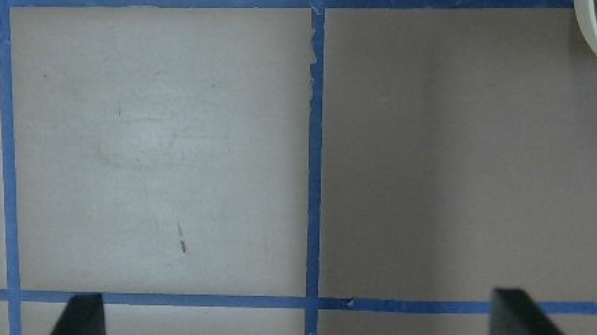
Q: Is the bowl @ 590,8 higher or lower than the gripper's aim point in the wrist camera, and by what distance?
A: 7.5 cm up.
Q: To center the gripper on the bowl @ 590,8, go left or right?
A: Right.
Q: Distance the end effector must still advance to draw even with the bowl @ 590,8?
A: 25.3 cm.
